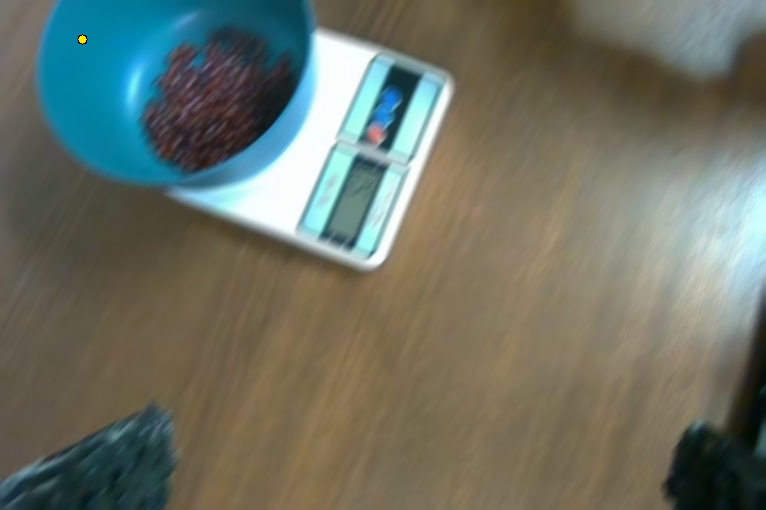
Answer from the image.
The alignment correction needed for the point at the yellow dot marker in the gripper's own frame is 8.7 inches left and 1.9 inches up.
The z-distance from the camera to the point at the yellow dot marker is 13.4 inches.
